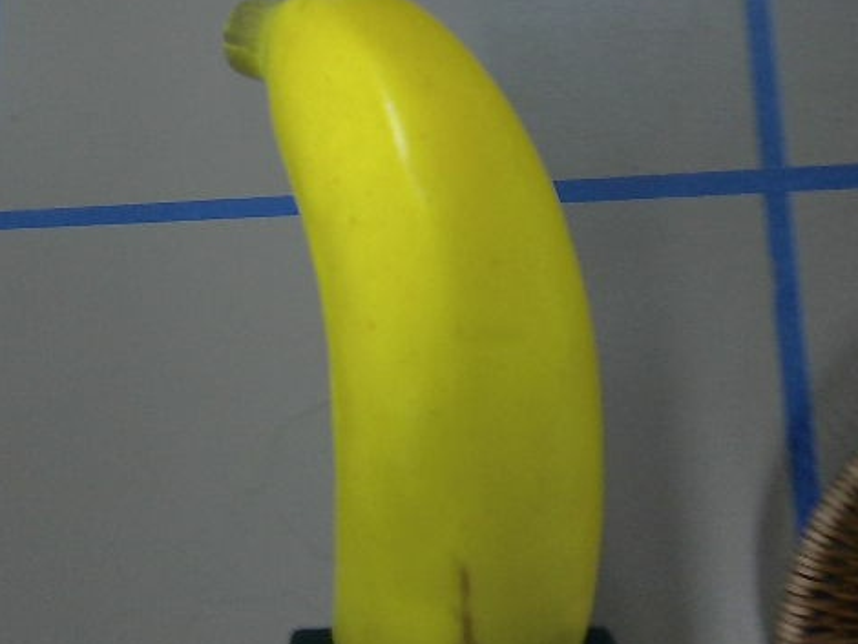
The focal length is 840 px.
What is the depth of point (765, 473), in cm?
33.8
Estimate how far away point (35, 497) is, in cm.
43.8
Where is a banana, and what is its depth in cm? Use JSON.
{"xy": [468, 418], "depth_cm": 12.2}
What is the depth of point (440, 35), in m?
0.150
